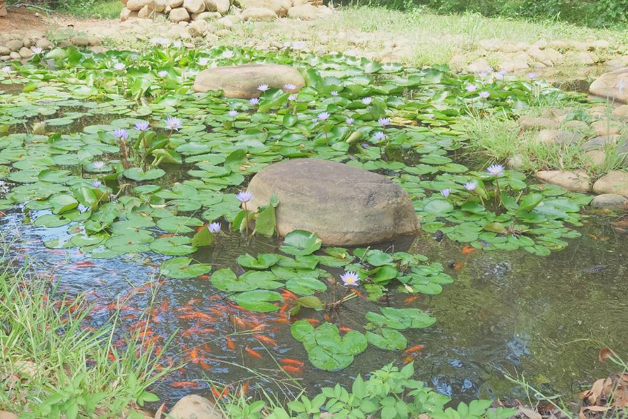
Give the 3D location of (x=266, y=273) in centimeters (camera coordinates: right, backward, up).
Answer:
(-18, -232, -24)

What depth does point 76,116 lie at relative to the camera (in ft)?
13.3

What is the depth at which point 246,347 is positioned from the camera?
194cm

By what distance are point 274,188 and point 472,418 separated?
153cm

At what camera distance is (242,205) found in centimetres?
274

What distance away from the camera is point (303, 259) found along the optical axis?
7.94 feet

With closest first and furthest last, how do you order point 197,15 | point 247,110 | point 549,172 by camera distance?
1. point 549,172
2. point 247,110
3. point 197,15

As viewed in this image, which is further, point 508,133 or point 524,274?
point 508,133

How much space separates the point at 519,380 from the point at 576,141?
2023 mm

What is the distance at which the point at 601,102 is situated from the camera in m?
4.63

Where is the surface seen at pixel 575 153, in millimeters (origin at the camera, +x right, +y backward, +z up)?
(1339, -3438, 280)

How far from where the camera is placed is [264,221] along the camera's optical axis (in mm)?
2605

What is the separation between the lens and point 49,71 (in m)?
5.46

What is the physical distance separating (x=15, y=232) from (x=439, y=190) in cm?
195

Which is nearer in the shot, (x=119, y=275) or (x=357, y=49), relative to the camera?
(x=119, y=275)

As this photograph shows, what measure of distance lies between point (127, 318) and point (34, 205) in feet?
3.41

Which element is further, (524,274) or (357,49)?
(357,49)

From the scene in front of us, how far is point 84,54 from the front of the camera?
6015 millimetres

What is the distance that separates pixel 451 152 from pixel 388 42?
9.52 ft

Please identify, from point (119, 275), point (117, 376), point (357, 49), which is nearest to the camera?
point (117, 376)

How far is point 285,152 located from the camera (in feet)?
11.5

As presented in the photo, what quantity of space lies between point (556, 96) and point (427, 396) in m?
3.33

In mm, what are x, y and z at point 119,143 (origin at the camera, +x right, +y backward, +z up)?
(-1027, -3302, 351)
